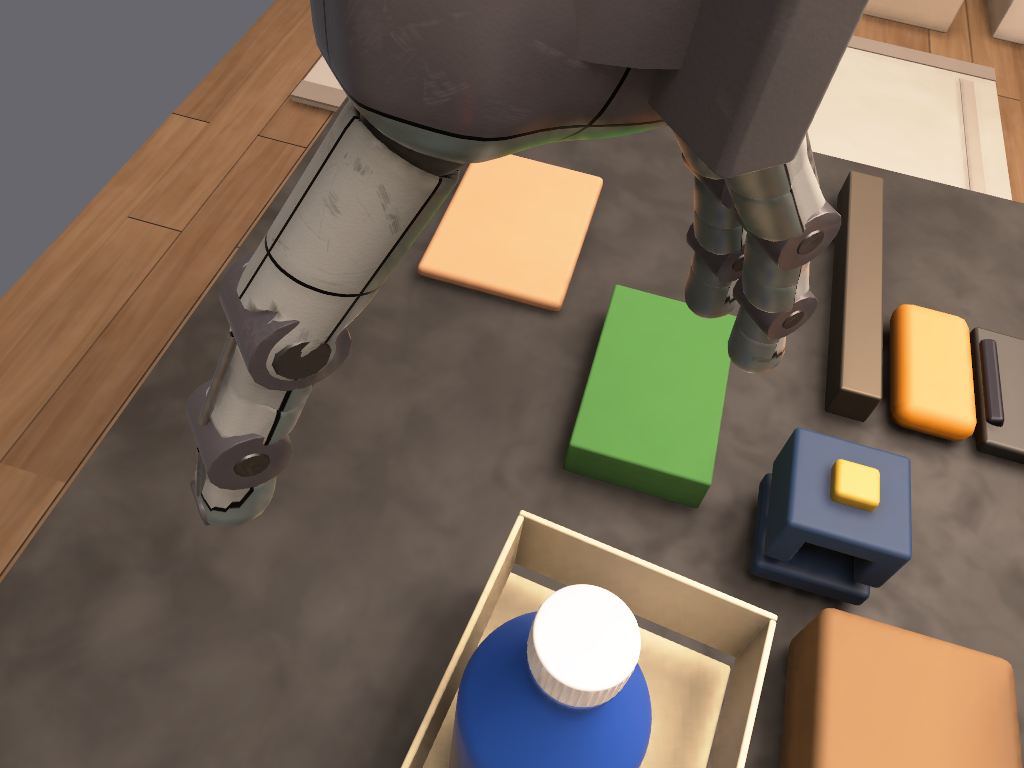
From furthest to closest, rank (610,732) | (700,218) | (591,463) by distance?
(591,463) → (610,732) → (700,218)

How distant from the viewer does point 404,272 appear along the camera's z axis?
56.2cm

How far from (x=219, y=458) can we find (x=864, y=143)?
2.394 metres

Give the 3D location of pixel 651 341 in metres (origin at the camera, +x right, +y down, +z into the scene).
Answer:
(0.085, -0.026, 0.508)

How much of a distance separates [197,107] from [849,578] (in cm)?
209.4

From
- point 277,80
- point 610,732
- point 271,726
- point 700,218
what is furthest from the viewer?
point 277,80

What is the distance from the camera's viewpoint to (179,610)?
41.1 cm

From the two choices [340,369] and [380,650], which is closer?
[380,650]

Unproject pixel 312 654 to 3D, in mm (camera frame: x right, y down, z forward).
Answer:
(-97, 131, 404)

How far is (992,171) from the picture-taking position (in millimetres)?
2215

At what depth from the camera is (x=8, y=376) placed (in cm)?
157.2

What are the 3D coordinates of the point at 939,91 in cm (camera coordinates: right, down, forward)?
(124.7, -85.3, 242.8)

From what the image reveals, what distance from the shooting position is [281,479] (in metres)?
0.460

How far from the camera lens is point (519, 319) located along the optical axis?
54.6cm

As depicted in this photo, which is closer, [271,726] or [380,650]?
[271,726]

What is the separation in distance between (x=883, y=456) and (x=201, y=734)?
1.163 ft

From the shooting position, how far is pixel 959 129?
91.33 inches

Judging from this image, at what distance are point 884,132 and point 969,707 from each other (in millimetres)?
2239

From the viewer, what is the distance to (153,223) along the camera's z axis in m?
1.847

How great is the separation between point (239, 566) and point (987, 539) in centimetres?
41.6

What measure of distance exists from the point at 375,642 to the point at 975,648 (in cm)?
31.2

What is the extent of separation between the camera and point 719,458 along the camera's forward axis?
0.494 meters

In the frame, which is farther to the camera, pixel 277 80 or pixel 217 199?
pixel 277 80
